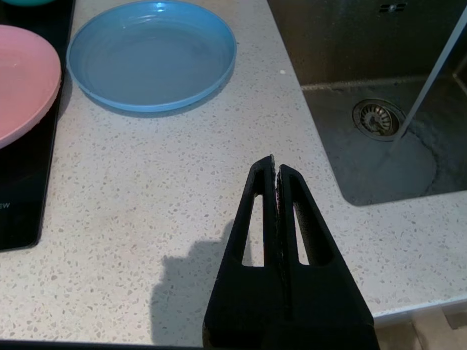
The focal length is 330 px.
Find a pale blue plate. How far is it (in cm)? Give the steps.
Position in the image: (151, 55)
Edges: (67, 56), (234, 56)
Size in pixels = 234 - 67 = 167 px
Real size ≈ 18.9 cm
Distance from the camera = focal length · real size / size in pixels = 330 · 18.9 / 167 = 37.3 cm
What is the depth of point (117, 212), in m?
0.291
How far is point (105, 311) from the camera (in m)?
0.249
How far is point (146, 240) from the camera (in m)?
0.280
